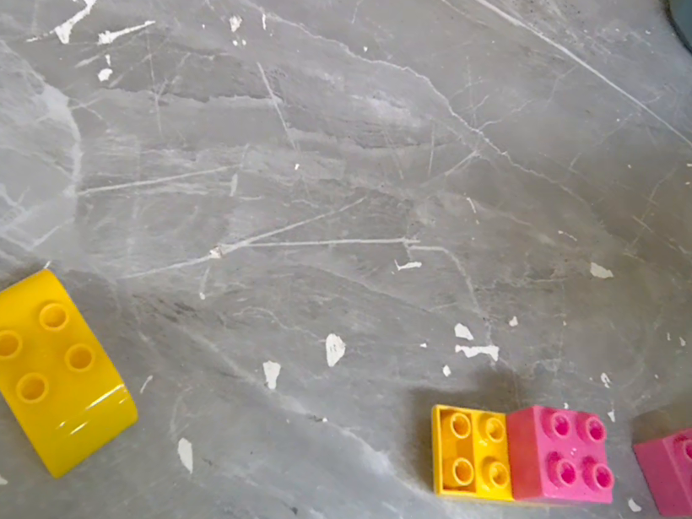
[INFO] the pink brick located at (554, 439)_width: 3.6 cm
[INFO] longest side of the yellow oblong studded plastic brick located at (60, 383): 6.0 cm
